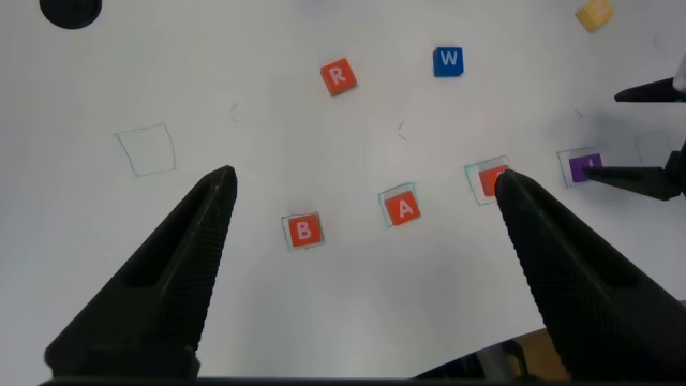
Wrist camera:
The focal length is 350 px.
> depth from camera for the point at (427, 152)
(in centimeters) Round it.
About 40 centimeters.
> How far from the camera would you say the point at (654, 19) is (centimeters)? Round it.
About 45 centimeters.
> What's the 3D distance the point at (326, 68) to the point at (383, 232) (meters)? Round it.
About 0.19 meters.
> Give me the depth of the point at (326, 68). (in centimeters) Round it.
About 37 centimeters.
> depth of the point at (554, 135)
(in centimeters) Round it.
About 42 centimeters.
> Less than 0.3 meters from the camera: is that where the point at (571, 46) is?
No.
